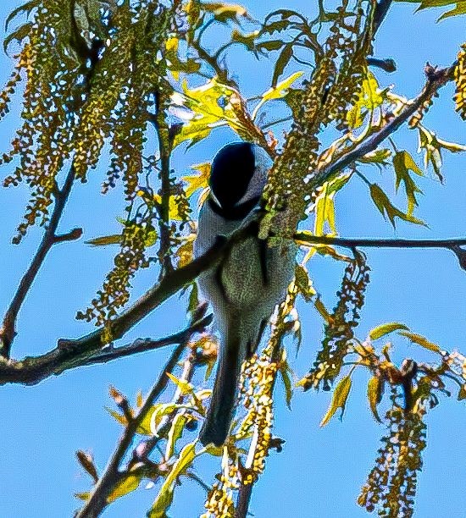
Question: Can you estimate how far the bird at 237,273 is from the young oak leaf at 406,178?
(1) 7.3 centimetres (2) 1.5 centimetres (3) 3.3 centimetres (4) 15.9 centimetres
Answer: (1)

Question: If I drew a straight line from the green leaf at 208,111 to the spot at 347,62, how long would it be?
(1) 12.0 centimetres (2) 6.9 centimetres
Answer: (1)

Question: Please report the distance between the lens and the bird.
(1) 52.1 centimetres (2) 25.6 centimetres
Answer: (1)

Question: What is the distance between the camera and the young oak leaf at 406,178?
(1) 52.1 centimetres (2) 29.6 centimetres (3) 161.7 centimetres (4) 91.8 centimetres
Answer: (1)

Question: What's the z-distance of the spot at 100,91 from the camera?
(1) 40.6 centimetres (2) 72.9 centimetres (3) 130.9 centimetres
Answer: (1)

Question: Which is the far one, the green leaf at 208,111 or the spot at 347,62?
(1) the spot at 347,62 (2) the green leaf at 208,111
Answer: (2)

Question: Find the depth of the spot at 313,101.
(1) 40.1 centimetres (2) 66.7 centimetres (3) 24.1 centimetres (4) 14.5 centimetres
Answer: (1)

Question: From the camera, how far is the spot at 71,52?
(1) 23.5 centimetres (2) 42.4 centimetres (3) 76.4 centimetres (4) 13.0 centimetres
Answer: (2)

